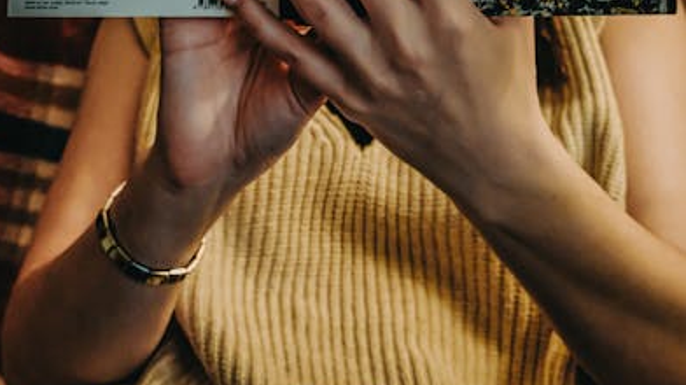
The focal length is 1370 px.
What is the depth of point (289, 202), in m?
0.776
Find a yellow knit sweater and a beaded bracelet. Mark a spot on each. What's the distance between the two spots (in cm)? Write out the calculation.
Yellow knit sweater: at (387, 317), depth ≈ 74.5 cm
Beaded bracelet: at (128, 259), depth ≈ 70.7 cm
Difference in the image plane ≈ 14.1 cm
Depth difference = 74.5 − 70.7 = 3.8 cm
Straight-line distance = √(difference in the image plane² + depth difference²) = √(14.1² + 3.8²) = 14.6 cm
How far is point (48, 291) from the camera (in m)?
0.744
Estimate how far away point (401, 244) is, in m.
0.763
